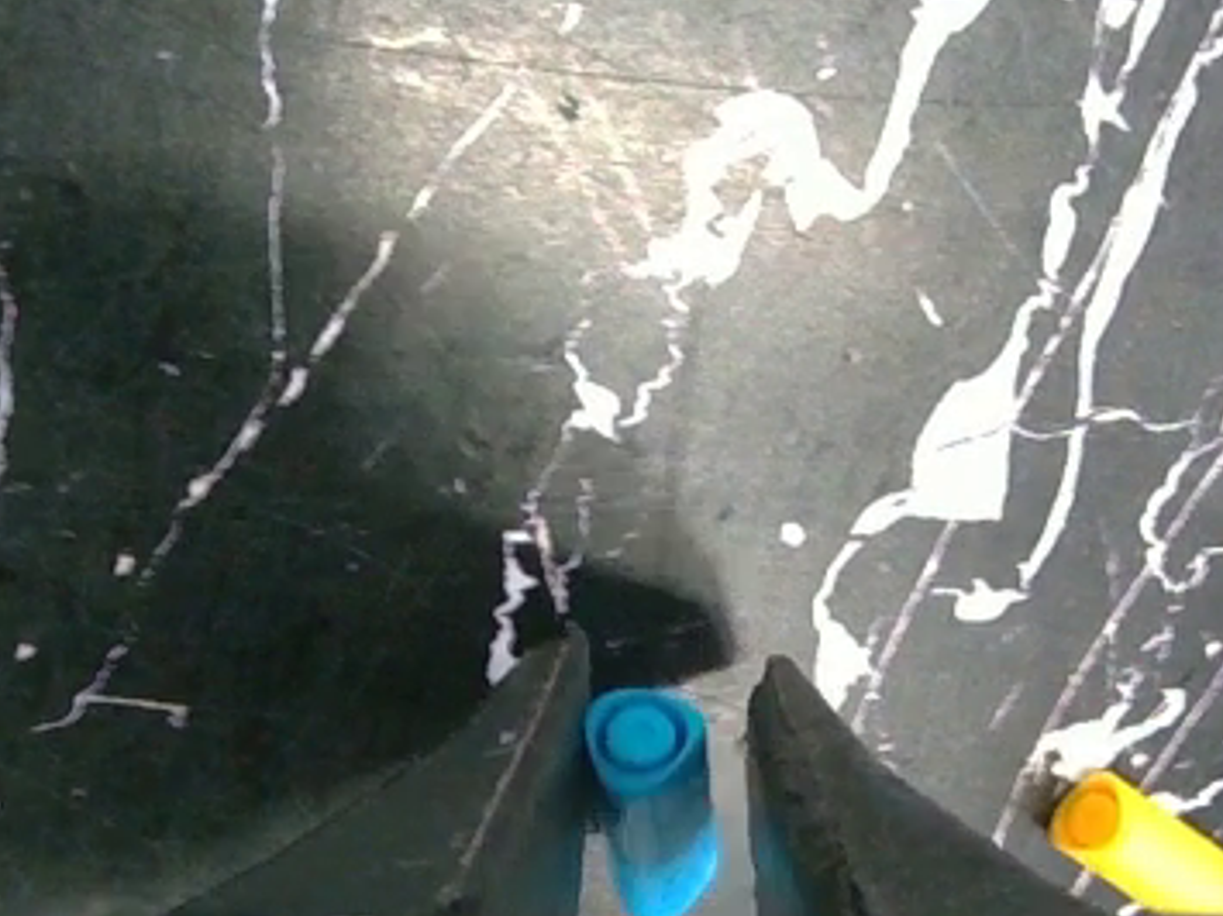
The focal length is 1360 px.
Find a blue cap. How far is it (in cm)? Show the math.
Pixel: (645, 735)
Edges: (613, 812), (709, 801)
Span in the image = sqrt((709 - 613)**2 + (812 - 801)**2) = 97 px
True span ~ 1.0 cm
Depth = focal length * true span / span in the image = 1360 * 1.0 / 97 = 14.0 cm
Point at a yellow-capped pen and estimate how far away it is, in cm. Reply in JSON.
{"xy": [1111, 828], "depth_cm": 17.4}
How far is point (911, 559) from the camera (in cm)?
16.0
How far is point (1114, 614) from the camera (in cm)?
17.3
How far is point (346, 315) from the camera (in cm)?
13.1
